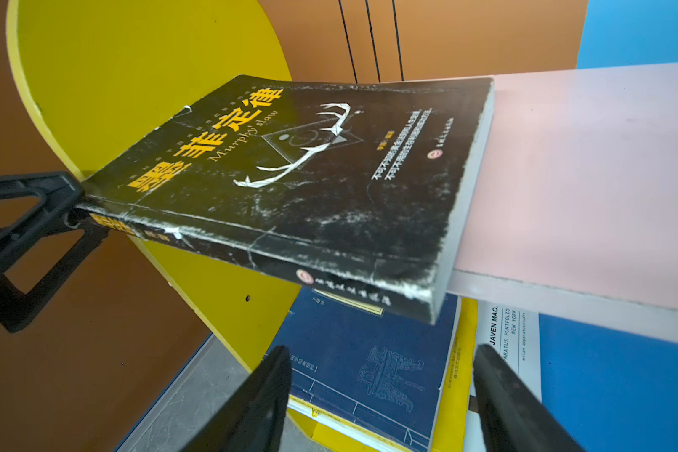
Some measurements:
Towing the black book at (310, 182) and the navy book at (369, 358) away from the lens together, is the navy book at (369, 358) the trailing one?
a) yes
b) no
b

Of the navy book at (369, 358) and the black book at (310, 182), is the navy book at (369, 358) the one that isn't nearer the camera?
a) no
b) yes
b

